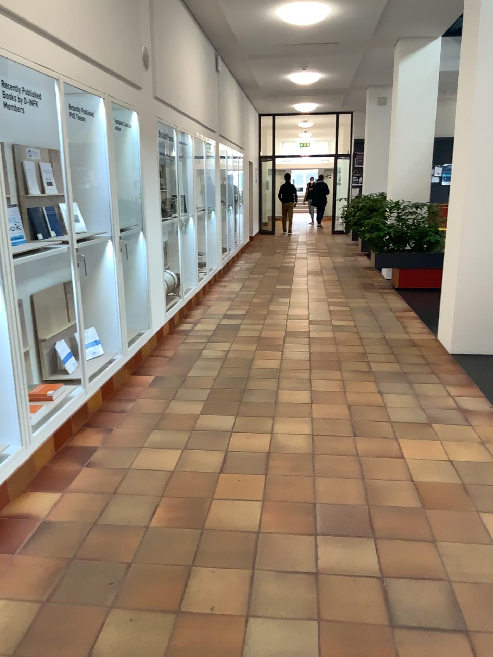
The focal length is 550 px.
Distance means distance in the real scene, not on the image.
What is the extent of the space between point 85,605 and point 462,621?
136 cm

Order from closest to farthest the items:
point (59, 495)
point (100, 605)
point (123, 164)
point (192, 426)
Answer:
point (100, 605)
point (59, 495)
point (192, 426)
point (123, 164)

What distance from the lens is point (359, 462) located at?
302 centimetres

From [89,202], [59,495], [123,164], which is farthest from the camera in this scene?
[123,164]

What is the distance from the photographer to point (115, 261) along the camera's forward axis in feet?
14.6

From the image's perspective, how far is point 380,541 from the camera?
234cm

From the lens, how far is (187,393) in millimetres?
4105

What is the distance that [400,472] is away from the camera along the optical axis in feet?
9.53

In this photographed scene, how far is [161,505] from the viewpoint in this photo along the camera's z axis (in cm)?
264

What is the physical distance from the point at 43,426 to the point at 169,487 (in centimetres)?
89

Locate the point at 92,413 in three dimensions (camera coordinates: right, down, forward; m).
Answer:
(-1.03, 0.62, 3.68)

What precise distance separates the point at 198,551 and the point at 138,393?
6.37 ft

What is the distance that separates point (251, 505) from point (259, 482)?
0.22m

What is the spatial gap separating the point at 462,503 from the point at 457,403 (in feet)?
4.29

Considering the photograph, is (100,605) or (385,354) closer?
(100,605)

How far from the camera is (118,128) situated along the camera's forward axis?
4.52m

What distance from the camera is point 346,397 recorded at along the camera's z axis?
3945 millimetres

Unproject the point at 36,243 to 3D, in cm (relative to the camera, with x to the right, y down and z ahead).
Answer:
(-122, -45, 319)

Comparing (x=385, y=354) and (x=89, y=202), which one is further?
(x=385, y=354)

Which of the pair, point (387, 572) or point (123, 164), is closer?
point (387, 572)

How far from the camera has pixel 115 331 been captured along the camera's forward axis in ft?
14.7

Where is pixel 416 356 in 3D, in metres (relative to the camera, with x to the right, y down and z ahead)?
(1.50, 0.31, 4.80)

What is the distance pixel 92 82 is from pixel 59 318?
5.25 ft
